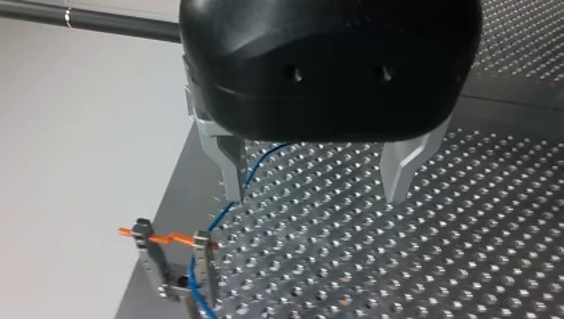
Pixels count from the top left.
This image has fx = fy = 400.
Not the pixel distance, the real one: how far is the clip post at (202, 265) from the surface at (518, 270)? 12.0 inches
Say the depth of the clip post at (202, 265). 6.8 inches
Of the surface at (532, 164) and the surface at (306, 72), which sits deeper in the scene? the surface at (532, 164)
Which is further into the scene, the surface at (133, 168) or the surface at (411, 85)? the surface at (133, 168)
